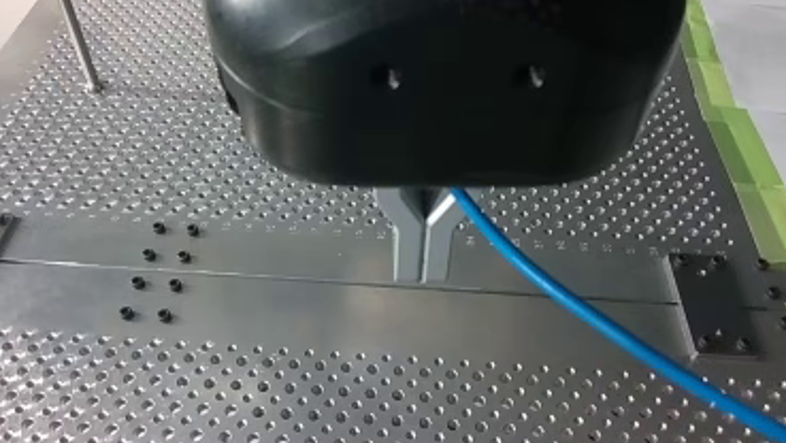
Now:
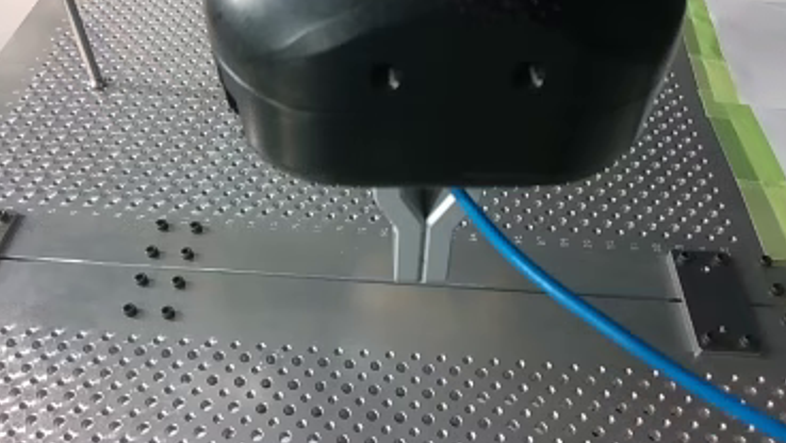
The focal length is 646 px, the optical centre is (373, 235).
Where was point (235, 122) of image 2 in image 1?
[232, 125]
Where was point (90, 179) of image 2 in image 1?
[87, 182]
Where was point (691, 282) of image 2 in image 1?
[687, 285]
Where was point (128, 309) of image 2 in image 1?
[125, 313]
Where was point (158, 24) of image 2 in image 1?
[155, 26]
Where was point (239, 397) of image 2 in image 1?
[236, 401]
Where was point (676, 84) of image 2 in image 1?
[672, 87]
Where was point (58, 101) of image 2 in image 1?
[55, 103]
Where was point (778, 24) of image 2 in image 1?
[774, 28]
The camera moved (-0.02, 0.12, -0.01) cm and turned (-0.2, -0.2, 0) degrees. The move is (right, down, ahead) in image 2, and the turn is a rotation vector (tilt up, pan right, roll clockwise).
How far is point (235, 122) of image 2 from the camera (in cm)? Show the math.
In image 1: (232, 125)
Lens distortion: small
With the camera's turn undone = (232, 125) rotated by (0.2, 0.2, 0) degrees = (234, 123)
Disparity in x = 234 - 235 = -1 px, too small to triangulate
Depth ~ 66.8 cm
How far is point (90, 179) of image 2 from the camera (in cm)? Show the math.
In image 1: (87, 182)
Lens distortion: small
With the camera's turn undone = (87, 182) rotated by (0.2, 0.2, 0) degrees = (90, 180)
Disparity in y = 180 - 179 = 1 px, too small to triangulate
Depth ~ 61.1 cm
